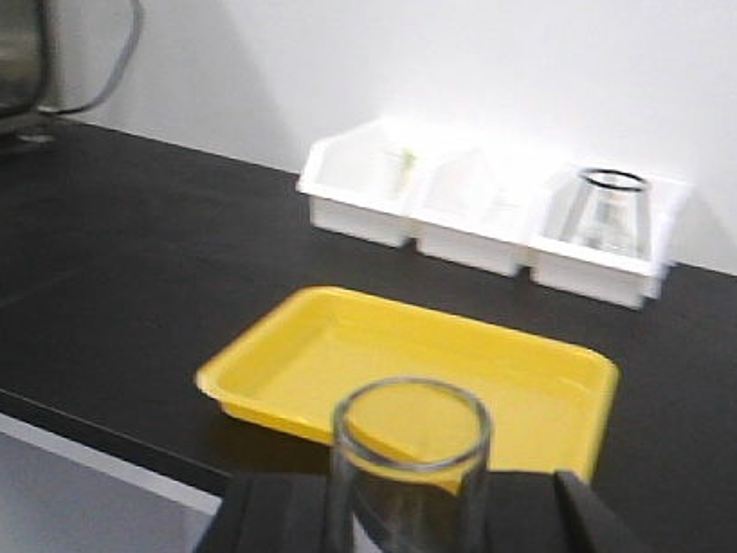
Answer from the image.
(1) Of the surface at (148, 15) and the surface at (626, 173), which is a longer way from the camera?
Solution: surface at (148, 15)
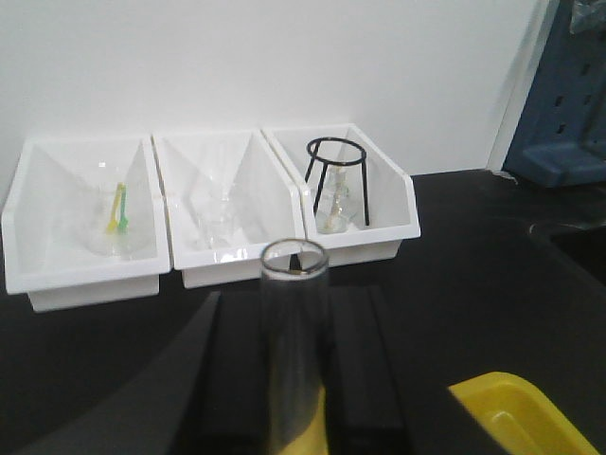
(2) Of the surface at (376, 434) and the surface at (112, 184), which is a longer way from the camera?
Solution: surface at (112, 184)
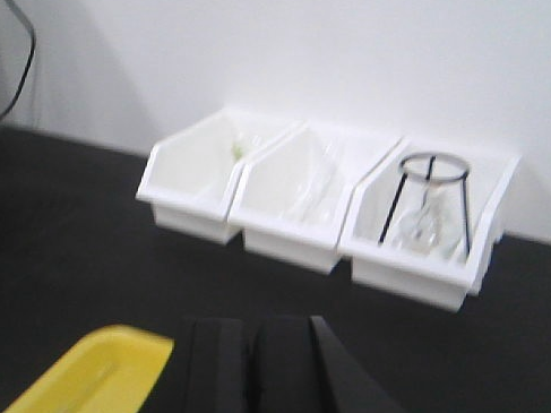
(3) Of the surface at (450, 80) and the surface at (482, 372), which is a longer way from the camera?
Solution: surface at (450, 80)
